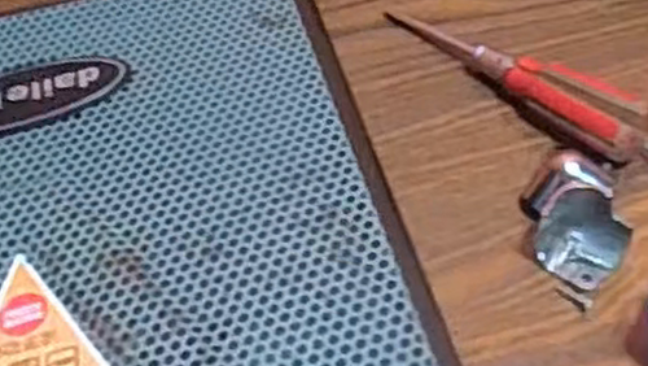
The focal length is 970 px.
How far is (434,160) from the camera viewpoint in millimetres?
407

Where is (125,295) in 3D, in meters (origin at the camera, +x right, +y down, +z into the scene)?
(-0.051, 0.029, 0.254)

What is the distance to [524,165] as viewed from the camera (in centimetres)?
40.3

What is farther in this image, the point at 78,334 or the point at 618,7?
the point at 618,7

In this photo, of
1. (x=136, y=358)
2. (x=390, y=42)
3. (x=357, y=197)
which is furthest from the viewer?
(x=390, y=42)

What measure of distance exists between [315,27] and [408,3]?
15.1 centimetres

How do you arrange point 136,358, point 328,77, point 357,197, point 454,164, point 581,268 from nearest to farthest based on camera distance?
point 136,358, point 357,197, point 328,77, point 581,268, point 454,164

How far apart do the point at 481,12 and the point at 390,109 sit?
3.02 inches

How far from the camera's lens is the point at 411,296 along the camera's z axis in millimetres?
250

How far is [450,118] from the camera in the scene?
1.381 feet

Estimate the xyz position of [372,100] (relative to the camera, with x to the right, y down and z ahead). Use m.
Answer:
(0.021, -0.036, 0.426)

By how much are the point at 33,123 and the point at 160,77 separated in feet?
0.136

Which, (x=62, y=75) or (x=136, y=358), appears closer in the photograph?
(x=136, y=358)

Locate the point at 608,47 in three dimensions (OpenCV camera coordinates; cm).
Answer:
(12.9, -6.2, 43.9)

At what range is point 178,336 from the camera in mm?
245

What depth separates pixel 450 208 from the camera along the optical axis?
39.0 centimetres

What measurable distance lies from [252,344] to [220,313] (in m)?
0.013

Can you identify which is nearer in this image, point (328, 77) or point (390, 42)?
point (328, 77)

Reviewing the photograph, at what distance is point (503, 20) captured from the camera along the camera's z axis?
0.455 metres

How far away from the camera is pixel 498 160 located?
1.330ft

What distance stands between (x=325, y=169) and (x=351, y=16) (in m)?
0.193

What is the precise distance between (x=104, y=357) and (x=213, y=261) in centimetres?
3.7

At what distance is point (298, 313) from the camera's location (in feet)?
0.812
